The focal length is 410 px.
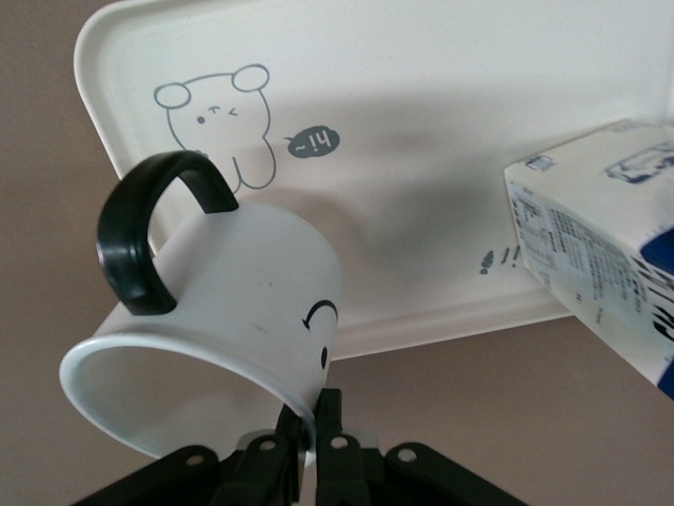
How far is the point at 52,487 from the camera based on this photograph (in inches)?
13.16

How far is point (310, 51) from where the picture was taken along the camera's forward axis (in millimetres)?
202

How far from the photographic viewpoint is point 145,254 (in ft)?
0.367

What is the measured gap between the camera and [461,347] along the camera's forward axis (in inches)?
11.39

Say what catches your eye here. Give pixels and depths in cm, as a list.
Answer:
- cup (220,316): 12.5 cm
- tray (442,94): 21.3 cm
- milk (599,274): 17.4 cm

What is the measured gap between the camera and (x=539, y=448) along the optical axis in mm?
340

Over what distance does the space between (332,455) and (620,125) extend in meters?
0.217

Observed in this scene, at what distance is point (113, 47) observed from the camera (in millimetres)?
197

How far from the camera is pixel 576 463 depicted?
1.150 feet

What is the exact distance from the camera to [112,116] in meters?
0.209

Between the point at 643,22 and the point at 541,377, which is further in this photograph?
the point at 541,377

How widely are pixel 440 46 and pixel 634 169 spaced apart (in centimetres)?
10.6

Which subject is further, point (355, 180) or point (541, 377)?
point (541, 377)

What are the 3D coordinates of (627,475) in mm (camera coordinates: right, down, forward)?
(256, 194, 361)

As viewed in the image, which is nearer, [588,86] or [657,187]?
[657,187]

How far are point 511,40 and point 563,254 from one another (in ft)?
0.360

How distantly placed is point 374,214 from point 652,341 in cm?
14.4

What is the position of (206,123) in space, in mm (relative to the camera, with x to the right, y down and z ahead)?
(-70, -71, 215)
